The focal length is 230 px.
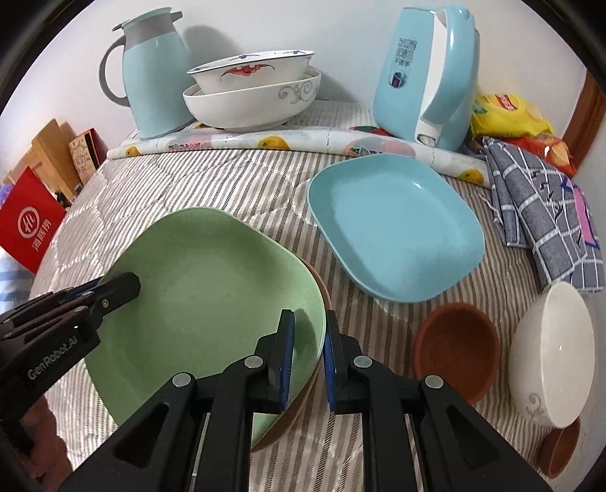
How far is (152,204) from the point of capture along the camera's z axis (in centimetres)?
22.1

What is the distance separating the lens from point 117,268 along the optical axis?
0.390ft

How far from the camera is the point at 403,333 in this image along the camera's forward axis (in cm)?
15.1

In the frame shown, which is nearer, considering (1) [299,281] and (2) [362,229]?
(1) [299,281]

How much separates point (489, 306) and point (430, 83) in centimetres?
23.8

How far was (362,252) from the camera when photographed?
0.588 ft

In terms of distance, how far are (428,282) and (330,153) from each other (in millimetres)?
176

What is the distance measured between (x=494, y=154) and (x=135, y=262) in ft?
1.188

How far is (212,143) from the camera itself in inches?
9.86

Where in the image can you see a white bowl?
[549,356]

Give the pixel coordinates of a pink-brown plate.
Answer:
[303,393]

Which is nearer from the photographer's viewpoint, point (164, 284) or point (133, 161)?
point (164, 284)

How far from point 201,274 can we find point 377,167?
7.24 inches

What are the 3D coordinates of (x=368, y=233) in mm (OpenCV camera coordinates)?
(51, -20, 188)

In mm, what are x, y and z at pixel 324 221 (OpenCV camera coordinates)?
(14, -29, 182)

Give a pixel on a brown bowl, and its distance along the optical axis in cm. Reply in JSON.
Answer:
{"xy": [455, 352], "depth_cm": 12.9}

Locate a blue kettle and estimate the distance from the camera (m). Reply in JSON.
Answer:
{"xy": [424, 75], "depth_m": 0.177}

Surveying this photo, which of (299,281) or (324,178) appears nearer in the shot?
(299,281)

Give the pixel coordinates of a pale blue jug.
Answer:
(155,75)

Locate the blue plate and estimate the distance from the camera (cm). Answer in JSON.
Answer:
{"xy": [394, 226], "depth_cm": 19.2}

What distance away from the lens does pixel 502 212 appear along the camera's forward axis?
0.631 feet

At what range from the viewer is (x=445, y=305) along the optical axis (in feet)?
0.424

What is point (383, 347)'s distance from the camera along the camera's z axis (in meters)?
0.147
